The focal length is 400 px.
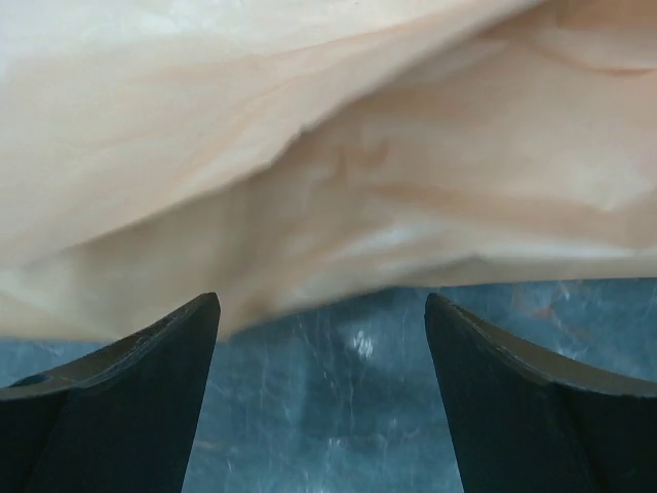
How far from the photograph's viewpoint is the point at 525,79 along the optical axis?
0.183m

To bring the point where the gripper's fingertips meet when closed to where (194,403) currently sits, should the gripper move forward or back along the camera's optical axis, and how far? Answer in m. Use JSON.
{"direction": "back", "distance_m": 0.027}

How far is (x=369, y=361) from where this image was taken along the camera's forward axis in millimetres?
188

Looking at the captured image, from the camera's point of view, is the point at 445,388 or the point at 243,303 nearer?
the point at 445,388

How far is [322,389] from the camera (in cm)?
19.1

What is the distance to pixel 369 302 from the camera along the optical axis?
196 mm

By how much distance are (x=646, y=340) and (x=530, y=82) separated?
0.120 metres

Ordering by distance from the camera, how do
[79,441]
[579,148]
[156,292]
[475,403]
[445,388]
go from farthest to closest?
[156,292] > [579,148] > [445,388] > [475,403] > [79,441]

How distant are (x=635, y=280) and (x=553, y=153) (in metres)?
0.063

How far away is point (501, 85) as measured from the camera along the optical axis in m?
0.184

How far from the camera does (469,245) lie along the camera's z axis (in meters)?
0.154

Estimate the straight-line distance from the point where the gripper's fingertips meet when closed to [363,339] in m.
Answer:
0.052

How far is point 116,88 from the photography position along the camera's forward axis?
24.9 cm

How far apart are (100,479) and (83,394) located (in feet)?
0.060

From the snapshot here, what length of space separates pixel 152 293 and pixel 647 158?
0.223 m

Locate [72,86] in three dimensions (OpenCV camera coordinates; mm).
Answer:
(-164, -104, 256)

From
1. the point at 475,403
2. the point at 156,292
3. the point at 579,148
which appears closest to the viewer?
the point at 475,403

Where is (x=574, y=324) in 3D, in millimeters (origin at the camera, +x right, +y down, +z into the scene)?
(104, 32, 167)

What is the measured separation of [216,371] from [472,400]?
0.147 meters

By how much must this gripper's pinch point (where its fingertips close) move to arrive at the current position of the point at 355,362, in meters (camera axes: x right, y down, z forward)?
(0.016, 0.033, 0.041)

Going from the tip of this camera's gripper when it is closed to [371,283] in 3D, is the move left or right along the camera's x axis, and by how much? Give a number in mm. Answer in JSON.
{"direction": "right", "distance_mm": 20}

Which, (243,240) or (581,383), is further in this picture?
(243,240)

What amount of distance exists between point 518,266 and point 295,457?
0.431 feet

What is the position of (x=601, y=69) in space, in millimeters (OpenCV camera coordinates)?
(121, -79, 176)

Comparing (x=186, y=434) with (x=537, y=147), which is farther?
(x=537, y=147)

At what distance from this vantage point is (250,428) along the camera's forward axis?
197mm

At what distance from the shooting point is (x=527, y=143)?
172 mm
